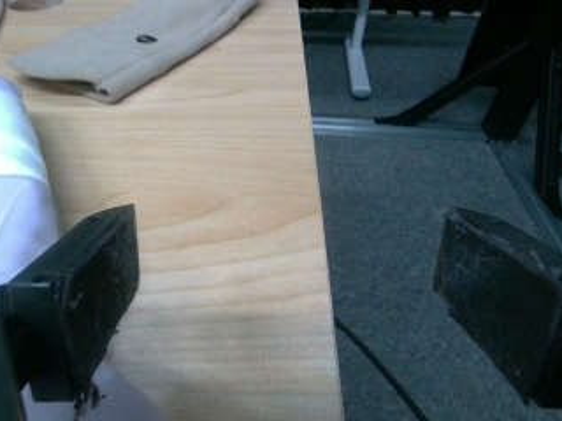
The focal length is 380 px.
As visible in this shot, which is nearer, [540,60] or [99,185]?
[99,185]

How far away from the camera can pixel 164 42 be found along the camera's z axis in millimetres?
259

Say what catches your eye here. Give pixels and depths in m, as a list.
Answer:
- carpeted floor [420,202]: 1.073 m

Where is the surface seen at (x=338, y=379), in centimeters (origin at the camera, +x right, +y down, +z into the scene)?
(1.7, 5.3, 12.0)

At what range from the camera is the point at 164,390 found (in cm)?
11.3

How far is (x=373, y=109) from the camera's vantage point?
54.90 inches

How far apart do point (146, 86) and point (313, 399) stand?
0.21m

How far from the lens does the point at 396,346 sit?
77.6cm

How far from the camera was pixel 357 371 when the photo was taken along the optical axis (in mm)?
749

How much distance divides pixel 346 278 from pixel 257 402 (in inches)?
31.00

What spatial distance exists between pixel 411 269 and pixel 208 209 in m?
0.83

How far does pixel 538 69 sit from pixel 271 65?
1.14 m

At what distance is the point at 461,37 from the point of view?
1.91 meters

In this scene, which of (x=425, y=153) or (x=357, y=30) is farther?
(x=357, y=30)

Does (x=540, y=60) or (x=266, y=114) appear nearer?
(x=266, y=114)

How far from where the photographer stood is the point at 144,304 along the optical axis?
13.2cm

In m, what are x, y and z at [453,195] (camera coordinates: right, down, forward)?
(0.477, -0.041, 1.101)

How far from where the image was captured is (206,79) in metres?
0.25
